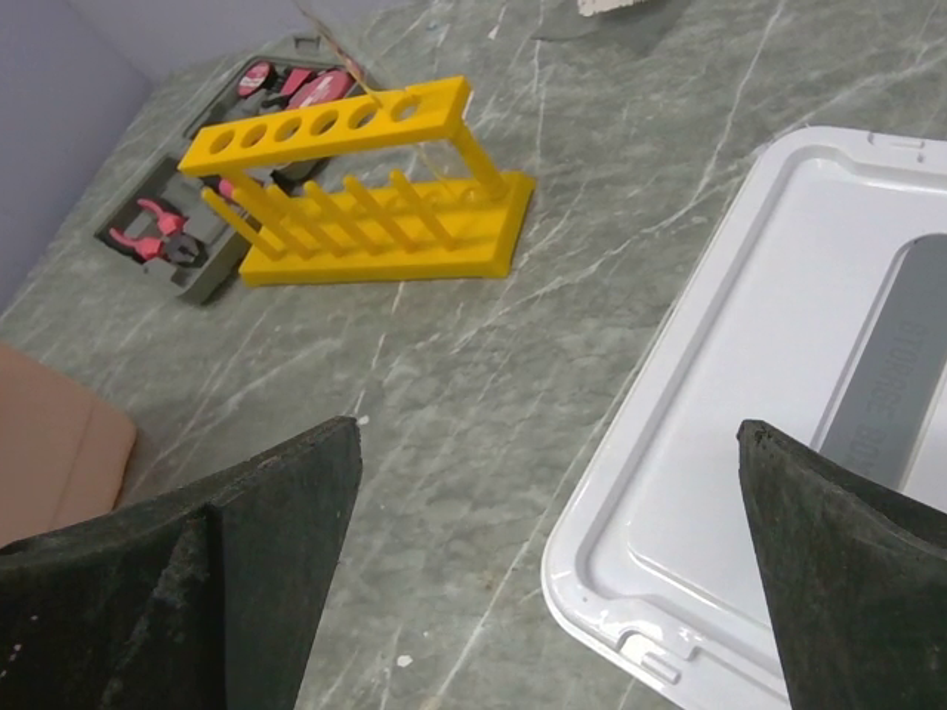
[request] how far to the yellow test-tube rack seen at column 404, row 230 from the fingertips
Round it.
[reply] approximately 12 inches
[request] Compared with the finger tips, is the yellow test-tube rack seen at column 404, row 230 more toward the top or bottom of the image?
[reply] top
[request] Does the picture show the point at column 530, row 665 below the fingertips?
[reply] yes
